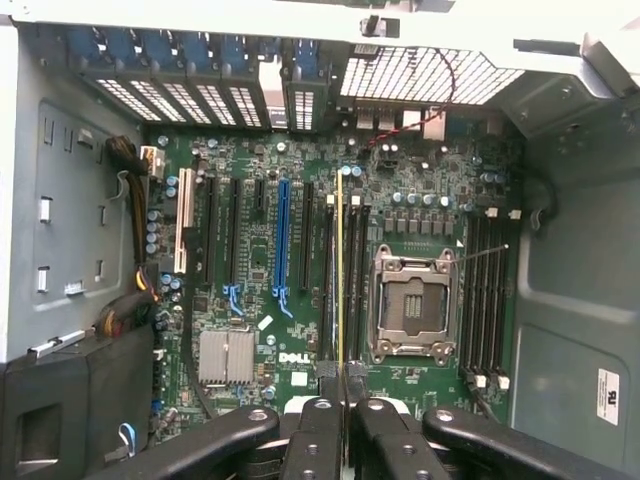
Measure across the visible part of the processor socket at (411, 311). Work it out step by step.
Real size ≈ 8.3 cm
Edges: (410, 355), (414, 258)
Size in pixels = √((414 − 410)² + (355 − 258)²) = 97 px
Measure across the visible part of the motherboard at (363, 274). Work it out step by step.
Real size ≈ 30.5 cm
Edges: (159, 283), (514, 269)
Size in pixels = √((514 − 159)² + (283 − 269)²) = 355 px
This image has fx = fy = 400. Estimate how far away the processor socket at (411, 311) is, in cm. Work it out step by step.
Depth = focal length × real size / size in pixels = 400 × 8.3 / 97 = 34.2 cm
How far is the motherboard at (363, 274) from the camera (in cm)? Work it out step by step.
Depth = focal length × real size / size in pixels = 400 × 30.5 / 355 = 34.4 cm
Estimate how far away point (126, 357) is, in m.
0.26
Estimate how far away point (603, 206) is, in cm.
25.5
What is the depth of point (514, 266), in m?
0.34
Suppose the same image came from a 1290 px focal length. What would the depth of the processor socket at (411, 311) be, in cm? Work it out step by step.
Depth = focal length × real size / size in pixels = 1290 × 8.3 / 97 = 110.4 cm
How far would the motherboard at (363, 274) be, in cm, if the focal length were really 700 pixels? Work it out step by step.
Depth = focal length × real size / size in pixels = 700 × 30.5 / 355 = 60.1 cm
